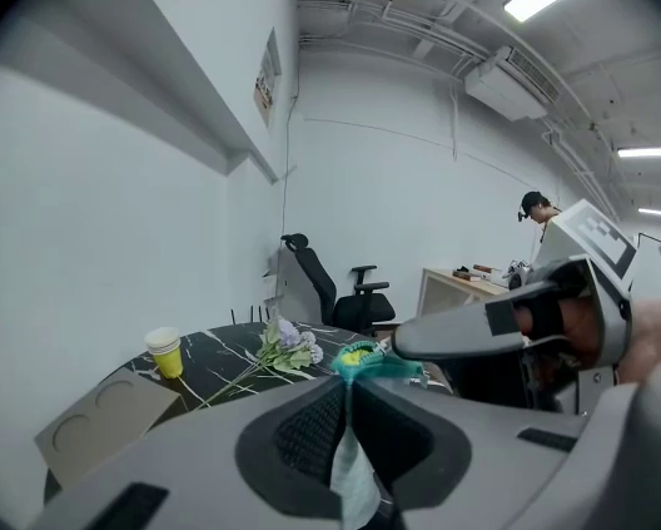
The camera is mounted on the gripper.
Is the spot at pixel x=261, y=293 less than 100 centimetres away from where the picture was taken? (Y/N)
N.
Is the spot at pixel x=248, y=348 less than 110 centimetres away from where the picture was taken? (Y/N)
Y.
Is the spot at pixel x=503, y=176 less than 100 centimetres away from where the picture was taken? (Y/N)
N.
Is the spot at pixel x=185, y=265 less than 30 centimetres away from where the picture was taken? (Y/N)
N.
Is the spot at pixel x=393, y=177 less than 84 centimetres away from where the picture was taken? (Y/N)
N.
